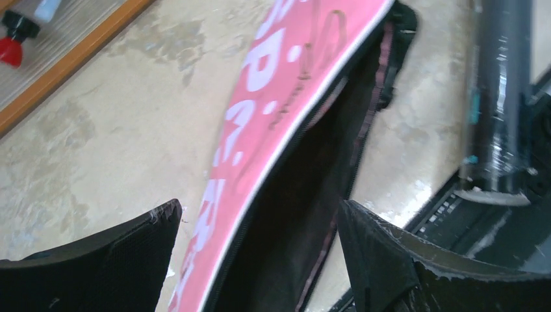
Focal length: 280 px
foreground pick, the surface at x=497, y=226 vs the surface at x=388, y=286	the surface at x=388, y=286
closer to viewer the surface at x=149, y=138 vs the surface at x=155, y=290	the surface at x=155, y=290
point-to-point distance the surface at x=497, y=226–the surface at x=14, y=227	25.5 inches
